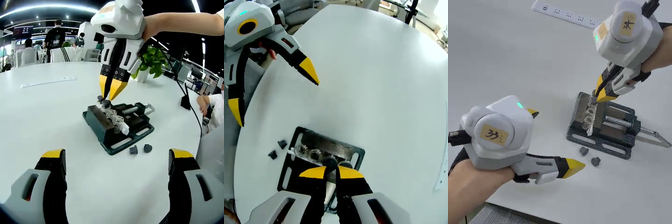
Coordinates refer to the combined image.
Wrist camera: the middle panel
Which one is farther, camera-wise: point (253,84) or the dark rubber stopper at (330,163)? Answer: point (253,84)
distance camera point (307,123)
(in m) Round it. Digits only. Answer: 0.21
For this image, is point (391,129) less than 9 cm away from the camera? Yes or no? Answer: No
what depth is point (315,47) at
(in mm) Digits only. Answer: 262
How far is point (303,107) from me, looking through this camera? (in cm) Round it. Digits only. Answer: 21
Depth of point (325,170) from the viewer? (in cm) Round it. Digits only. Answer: 9
